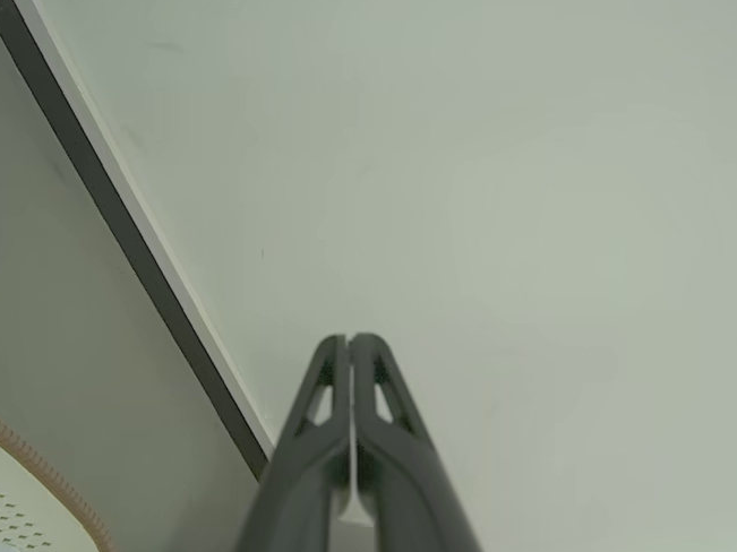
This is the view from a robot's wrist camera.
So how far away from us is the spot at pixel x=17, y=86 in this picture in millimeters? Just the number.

656

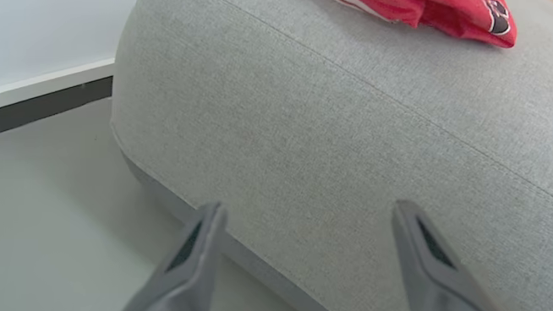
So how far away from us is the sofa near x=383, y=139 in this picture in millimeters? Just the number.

332

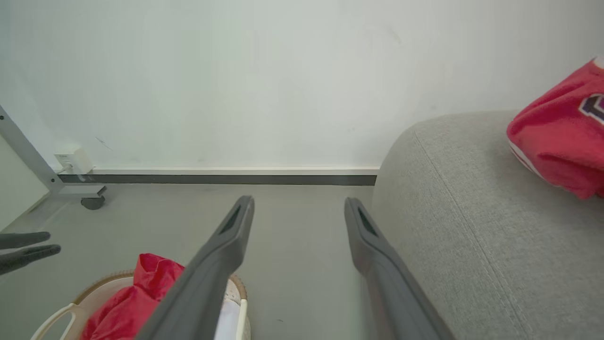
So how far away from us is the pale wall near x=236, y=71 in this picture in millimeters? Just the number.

567

